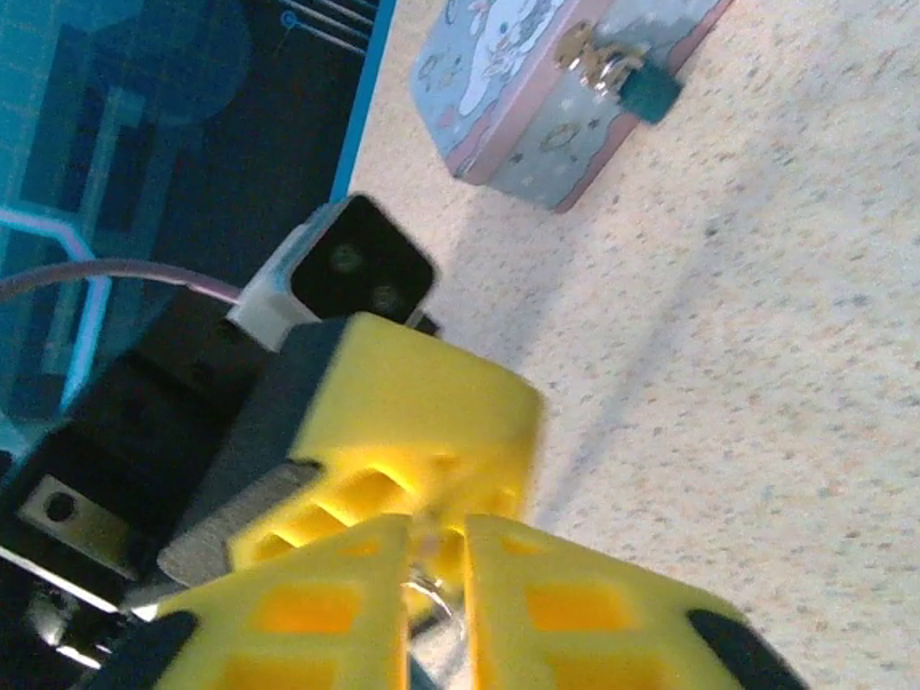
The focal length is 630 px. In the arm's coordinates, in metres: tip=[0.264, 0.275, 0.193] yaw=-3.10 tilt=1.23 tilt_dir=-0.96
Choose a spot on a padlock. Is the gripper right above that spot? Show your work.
Padlock: at (607, 61)
Spot straight below the gripper: right of the picture
Error right in the picture ≈ -0.050 m
Error up in the picture ≈ 0.228 m
Picture right, in the arm's axes = (cos(yaw), sin(yaw)) = (cos(-3.10), sin(-3.10)) = (-0.999, -0.042)
Picture up, in the arm's axes = (-sin(yaw), cos(yaw)) = (0.042, -0.999)
Move = error right × picture right + error up × picture up = -0.050 × (-0.999, -0.042) + 0.228 × (0.042, -0.999) = (0.060, -0.226) m
Goal = tip + move = (0.264, 0.275) + (0.060, -0.226) = (0.324, 0.049) m
Distance to move = √(0.060² + (-0.226)²) = 0.234 m
Lined up (within 0.02 m)? 0.234 ≥ 0.02, so no
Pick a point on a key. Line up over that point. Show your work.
Key: at (429, 581)
Spot straight below the gripper: right of the picture
Error right in the picture ≈ -0.024 m
Error up in the picture ≈ -0.003 m
Picture right, in the arm's axes = (cos(yaw), sin(yaw)) = (cos(-3.10), sin(-3.10)) = (-0.999, -0.042)
Picture up, in the arm's axes = (-sin(yaw), cos(yaw)) = (0.042, -0.999)
Move = error right × picture right + error up × picture up = -0.024 × (-0.999, -0.042) + (-0.003) × (0.042, -0.999) = (0.024, 0.004) m
Goal = tip + move = (0.264, 0.275) + (0.024, 0.004) = (0.288, 0.279) m
Distance to move = √(0.024² + 0.004²) = 0.024 m
Already lined up (within 0.02 m)? 0.024 ≥ 0.02, so no
